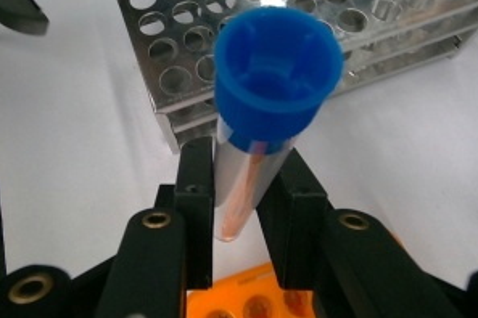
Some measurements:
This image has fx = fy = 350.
- the blue cap @ column 276, row 50 est. width: 1.3cm
